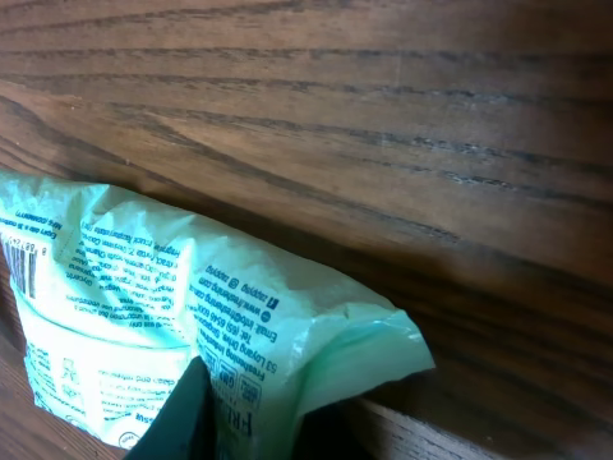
How far apart are the jaw tips and the green packet in cm? Answer in a sentence.
Measured at the fingertips, my distance to the green packet is 3.4 centimetres.
wrist cam: the barcode at (19, 257) above or below the jaws' center line, how far
I need it in cm. Answer in a sentence.
From the hand camera's perspective, the barcode at (19, 257) is offset from the gripper centerline by 1.5 centimetres up.
What's the sideways correction so the jaws line up with the barcode at (19, 257) in cm? Answer in a sentence.
For the fingers to line up with the barcode at (19, 257), the hand should shift 7.0 centimetres left.
How far ahead of the fingertips is the barcode at (19, 257), measured along the gripper's pointing direction in cm? Answer in a sentence.
The fingertips would draw level with the barcode at (19, 257) after a forward move of 3.1 centimetres.
